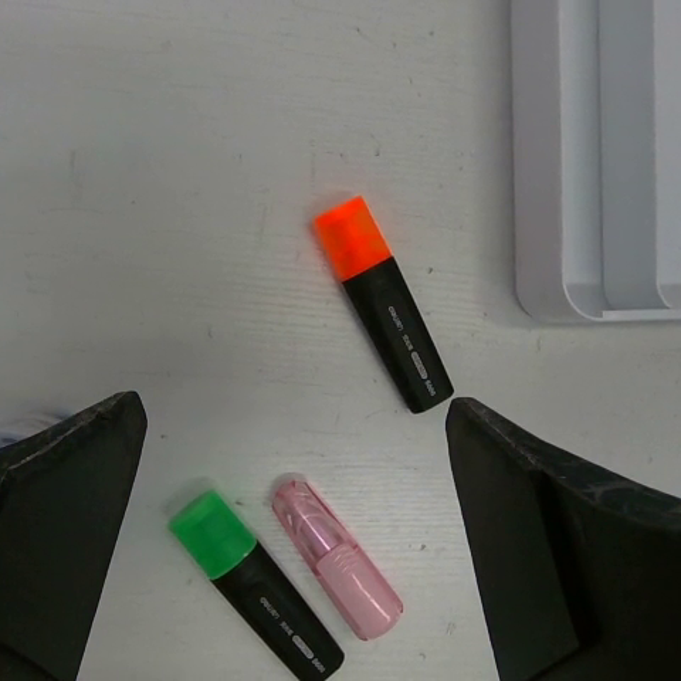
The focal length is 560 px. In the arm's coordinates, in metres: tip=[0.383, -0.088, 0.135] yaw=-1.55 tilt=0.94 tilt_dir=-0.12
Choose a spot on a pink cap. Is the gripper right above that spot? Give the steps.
Pink cap: pixel (369, 603)
Spot straight below the gripper: (258, 392)
Offset right in the image ≈ 0.051 m
Offset up in the image ≈ -0.099 m
Image right, in the arm's axes = (cos(yaw), sin(yaw)) = (cos(-1.55), sin(-1.55)) = (0.021, -1.000)
Image up, in the arm's axes = (-sin(yaw), cos(yaw)) = (1.000, 0.021)
Move = offset right * image right + offset up * image up = 0.051 * (0.021, -1.000) + (-0.099) * (1.000, 0.021) = (-0.098, -0.053) m
Target = tip + move = (0.383, -0.088) + (-0.098, -0.053) = (0.285, -0.141) m
Distance to move = sqrt((-0.098)^2 + (-0.053)^2) = 0.111 m
Lined up (within 0.02 m)? 0.111 >= 0.02, so no
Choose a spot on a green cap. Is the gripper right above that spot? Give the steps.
Green cap: pixel (217, 539)
Spot straight below the gripper: (258, 392)
Offset right in the image ≈ -0.019 m
Offset up in the image ≈ -0.065 m
Image right, in the arm's axes = (cos(yaw), sin(yaw)) = (cos(-1.55), sin(-1.55)) = (0.021, -1.000)
Image up, in the arm's axes = (-sin(yaw), cos(yaw)) = (1.000, 0.021)
Move = offset right * image right + offset up * image up = -0.019 * (0.021, -1.000) + (-0.065) * (1.000, 0.021) = (-0.065, 0.018) m
Target = tip + move = (0.383, -0.088) + (-0.065, 0.018) = (0.318, -0.070) m
Distance to move = sqrt((-0.065)^2 + 0.018^2) = 0.067 m
Lined up (within 0.02 m)? 0.067 >= 0.02, so no
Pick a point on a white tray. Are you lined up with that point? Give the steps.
White tray: pixel (646, 98)
Spot straight below the gripper: (258, 392)
Offset right in the image ≈ 0.176 m
Offset up in the image ≈ 0.136 m
Image right, in the arm's axes = (cos(yaw), sin(yaw)) = (cos(-1.55), sin(-1.55)) = (0.021, -1.000)
Image up, in the arm's axes = (-sin(yaw), cos(yaw)) = (1.000, 0.021)
Move = offset right * image right + offset up * image up = 0.176 * (0.021, -1.000) + 0.136 * (1.000, 0.021) = (0.140, -0.173) m
Target = tip + move = (0.383, -0.088) + (0.140, -0.173) = (0.523, -0.261) m
Distance to move = sqrt(0.140^2 + (-0.173)^2) = 0.223 m
Lined up (within 0.02 m)? 0.223 >= 0.02, so no
